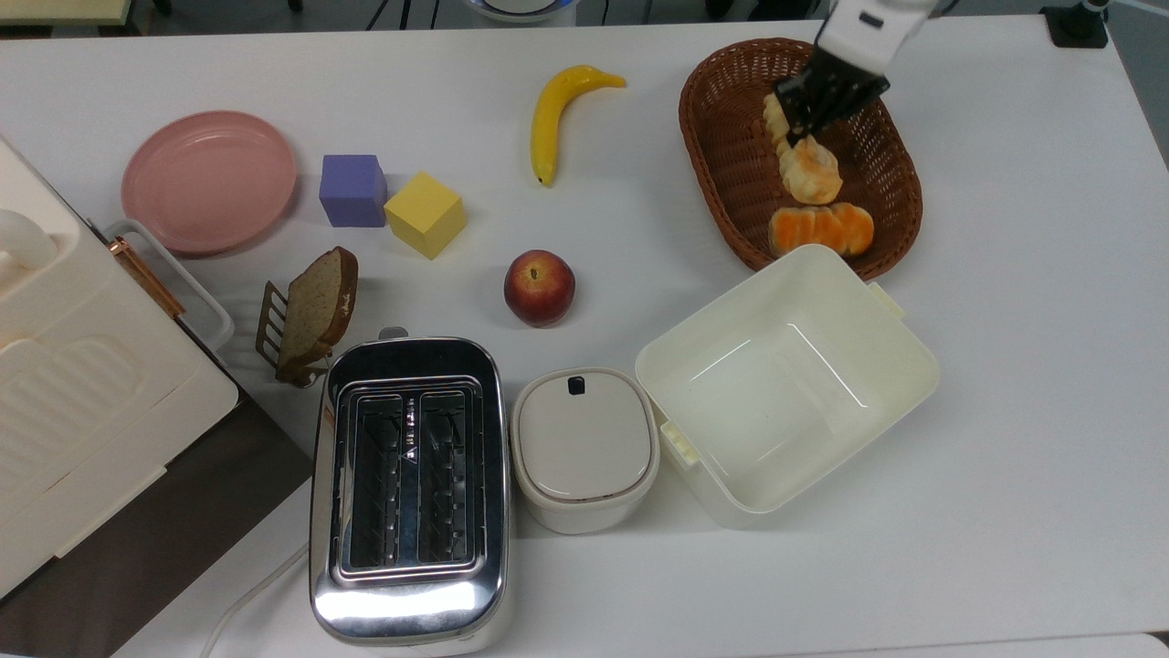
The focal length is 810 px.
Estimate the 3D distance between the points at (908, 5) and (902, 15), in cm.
0.9
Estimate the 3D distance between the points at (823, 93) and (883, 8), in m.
0.130
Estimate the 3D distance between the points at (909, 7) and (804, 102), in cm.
17.5
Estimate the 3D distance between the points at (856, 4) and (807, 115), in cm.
17.0
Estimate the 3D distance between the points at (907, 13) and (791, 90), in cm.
14.0
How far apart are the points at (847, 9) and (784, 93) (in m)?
0.125
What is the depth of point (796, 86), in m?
0.819
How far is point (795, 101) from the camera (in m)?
0.828
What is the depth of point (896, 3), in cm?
70.0
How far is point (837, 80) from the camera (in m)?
0.819
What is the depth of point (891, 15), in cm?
70.1
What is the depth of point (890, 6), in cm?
70.2
